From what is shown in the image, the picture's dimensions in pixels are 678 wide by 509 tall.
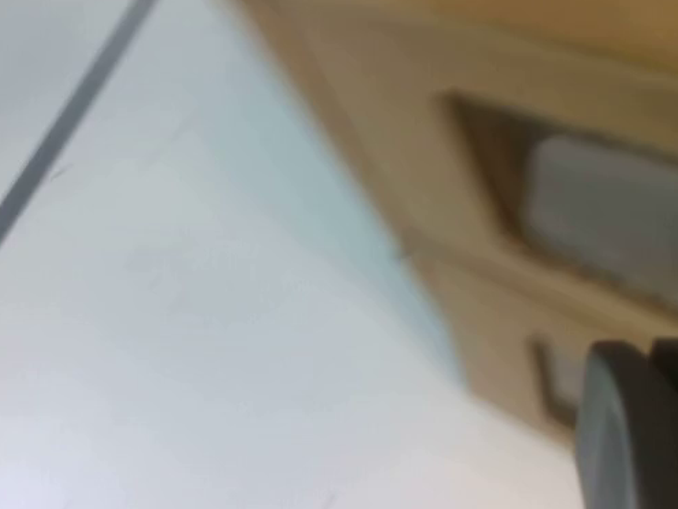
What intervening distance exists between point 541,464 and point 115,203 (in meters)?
0.387

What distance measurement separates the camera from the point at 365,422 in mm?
468

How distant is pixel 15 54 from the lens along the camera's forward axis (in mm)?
824

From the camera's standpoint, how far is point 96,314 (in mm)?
591

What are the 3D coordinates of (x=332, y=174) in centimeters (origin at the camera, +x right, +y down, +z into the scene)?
(-0.4, -5.6, 57.6)

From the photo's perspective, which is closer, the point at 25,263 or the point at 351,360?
the point at 351,360

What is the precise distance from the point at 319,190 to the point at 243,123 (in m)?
0.106

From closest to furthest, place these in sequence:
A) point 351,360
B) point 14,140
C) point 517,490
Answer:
point 517,490
point 351,360
point 14,140

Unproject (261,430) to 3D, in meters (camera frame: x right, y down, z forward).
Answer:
(-0.046, 0.105, 0.491)

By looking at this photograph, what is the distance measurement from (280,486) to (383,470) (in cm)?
6.1

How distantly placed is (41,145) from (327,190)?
0.301 metres

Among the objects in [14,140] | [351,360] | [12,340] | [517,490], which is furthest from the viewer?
[14,140]

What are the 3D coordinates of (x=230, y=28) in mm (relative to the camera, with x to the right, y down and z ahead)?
(-94, -196, 713)

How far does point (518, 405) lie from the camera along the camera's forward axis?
40.2 centimetres

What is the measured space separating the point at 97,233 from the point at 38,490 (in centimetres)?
19.9

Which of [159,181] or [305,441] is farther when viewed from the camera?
[159,181]

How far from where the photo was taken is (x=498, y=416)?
17.41 inches

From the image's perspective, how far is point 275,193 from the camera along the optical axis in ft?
1.924

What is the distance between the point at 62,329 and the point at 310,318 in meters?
0.200

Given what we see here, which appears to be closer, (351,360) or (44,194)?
(351,360)

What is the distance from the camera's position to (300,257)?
547 millimetres

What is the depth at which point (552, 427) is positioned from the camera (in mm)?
401

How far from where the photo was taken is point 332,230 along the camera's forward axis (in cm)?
54.9
